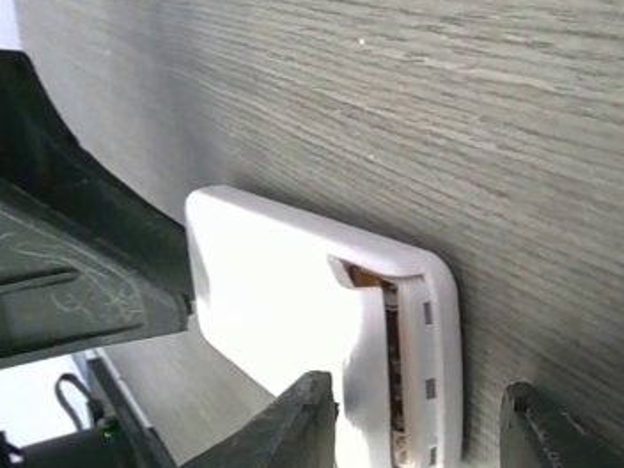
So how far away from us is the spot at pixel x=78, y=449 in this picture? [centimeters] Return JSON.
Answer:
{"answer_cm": 49.3}
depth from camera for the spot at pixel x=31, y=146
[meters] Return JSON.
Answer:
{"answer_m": 0.285}
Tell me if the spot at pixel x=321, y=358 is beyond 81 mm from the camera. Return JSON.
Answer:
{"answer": true}
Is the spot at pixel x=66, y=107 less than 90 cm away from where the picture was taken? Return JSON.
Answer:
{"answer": true}
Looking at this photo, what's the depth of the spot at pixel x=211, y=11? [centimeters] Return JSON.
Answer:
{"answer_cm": 26.1}
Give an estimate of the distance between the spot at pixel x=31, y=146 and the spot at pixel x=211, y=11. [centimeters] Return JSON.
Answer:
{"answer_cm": 8.0}
